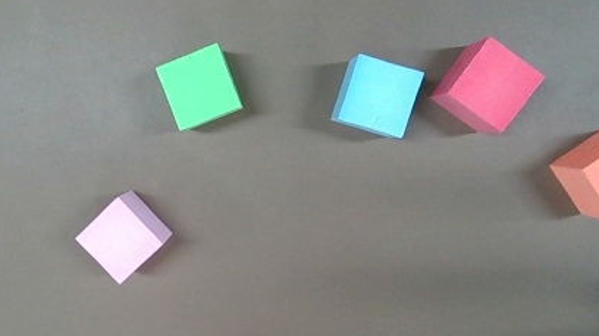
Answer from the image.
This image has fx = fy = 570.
From the camera's viewpoint, on which side of the pink cube at (489, 81) is the blue block at (379, 91) not located: left or right?
Right.
If the pink cube at (489, 81) stays put and the blue block at (379, 91) is nudged so they touch, which way is the blue block at (379, 91) nudged, right or left, as the camera sees it?
Right.
Would the green block at (195, 81) sit on the left once the photo is rotated through 180 degrees?
No.
